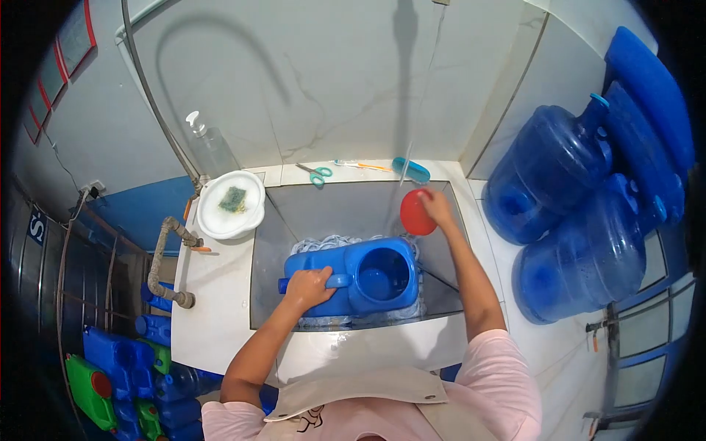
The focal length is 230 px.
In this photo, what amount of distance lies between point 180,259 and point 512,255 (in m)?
0.98

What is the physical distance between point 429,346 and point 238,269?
0.51m

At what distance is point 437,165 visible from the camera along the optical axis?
2.306 ft

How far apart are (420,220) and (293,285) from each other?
34.4 cm

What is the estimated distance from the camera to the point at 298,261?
52.7 cm

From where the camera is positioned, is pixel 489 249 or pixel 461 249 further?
pixel 489 249

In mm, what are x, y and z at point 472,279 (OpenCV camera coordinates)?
(212, 110, 368)

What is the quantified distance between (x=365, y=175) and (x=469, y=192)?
34.0 centimetres

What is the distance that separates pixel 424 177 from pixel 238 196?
535 millimetres

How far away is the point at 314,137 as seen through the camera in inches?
23.55

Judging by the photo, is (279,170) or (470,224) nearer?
(470,224)

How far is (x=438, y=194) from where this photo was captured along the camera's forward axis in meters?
0.51

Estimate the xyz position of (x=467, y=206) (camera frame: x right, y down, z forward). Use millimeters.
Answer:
(339, -43, 637)

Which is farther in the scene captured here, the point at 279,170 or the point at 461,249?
the point at 279,170

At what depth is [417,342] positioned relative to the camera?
455 millimetres

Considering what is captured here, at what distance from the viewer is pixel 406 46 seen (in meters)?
0.38

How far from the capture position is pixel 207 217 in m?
0.50

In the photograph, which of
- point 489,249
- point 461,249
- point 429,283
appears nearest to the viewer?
point 461,249

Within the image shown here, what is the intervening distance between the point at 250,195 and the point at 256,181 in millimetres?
39

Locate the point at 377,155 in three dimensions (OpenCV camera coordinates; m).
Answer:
(0.064, -0.198, 0.675)

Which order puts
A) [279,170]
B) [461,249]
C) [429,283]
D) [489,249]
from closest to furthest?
[461,249], [489,249], [279,170], [429,283]

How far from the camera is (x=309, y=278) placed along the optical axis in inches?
17.00

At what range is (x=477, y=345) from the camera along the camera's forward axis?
261 millimetres
